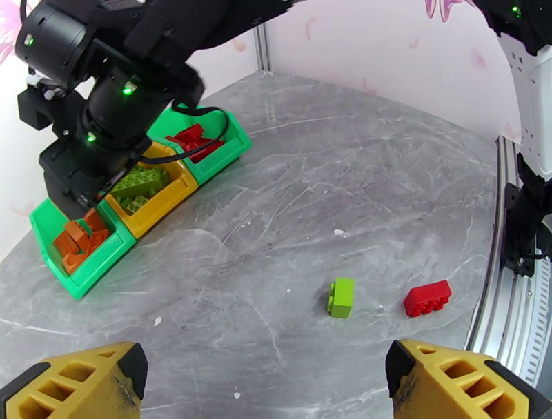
- To touch the light green lego seen at (340, 303) and then the red lego seen at (424, 298), should the gripper travel to the left or right?
- Right.
- Looking from the camera, where would a wedge on the red lego seen at (424, 298) stop it from drifting sideways into the light green lego seen at (340, 303), left or right?
- Left.
